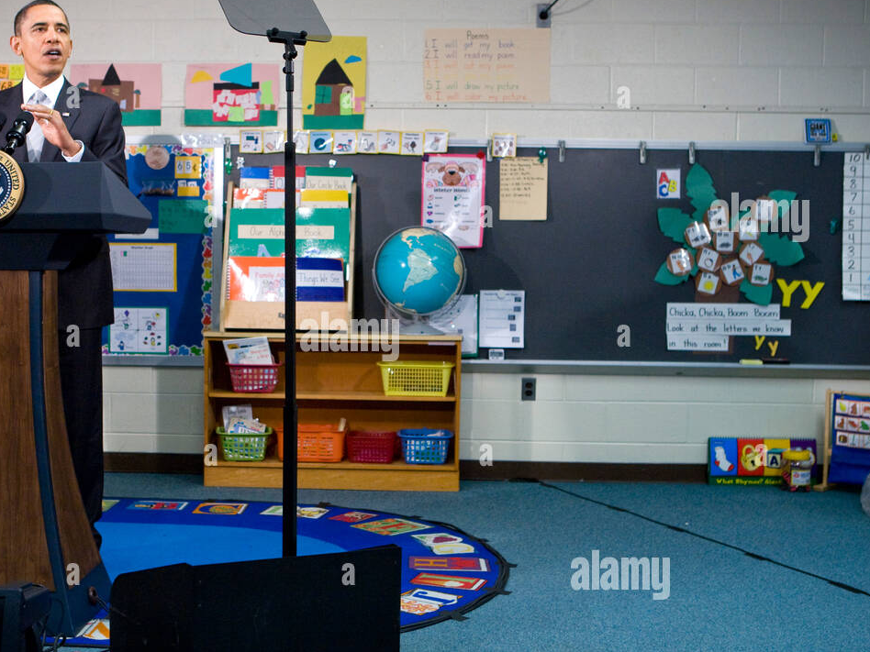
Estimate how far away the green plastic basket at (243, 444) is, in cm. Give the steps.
Edge pixels: (216, 433), (270, 433)
Actual size ≈ 25.7 cm
Size in the image = 270 - 216 = 54 px
Focal length ≈ 960 px
Depth = focal length * actual size / size in the image = 960 * 25.7 / 54 = 456.9 cm
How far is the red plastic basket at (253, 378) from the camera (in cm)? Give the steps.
Edge pixels: (230, 378), (278, 378)
Actual size ≈ 23.2 cm
Size in the image = 278 - 230 = 48 px
Depth = focal length * actual size / size in the image = 960 * 23.2 / 48 = 464.0 cm
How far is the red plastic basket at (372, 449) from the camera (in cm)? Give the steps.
Edge pixels: (345, 446), (398, 448)
Actual size ≈ 24.9 cm
Size in the image = sqrt((398 - 345)^2 + (448 - 446)^2) = 53 px
Depth = focal length * actual size / size in the image = 960 * 24.9 / 53 = 451.0 cm
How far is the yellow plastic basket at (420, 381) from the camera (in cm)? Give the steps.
Edge pixels: (381, 377), (450, 377)
Actual size ≈ 32.8 cm
Size in the image = 450 - 381 = 69 px
Depth = focal length * actual size / size in the image = 960 * 32.8 / 69 = 456.3 cm
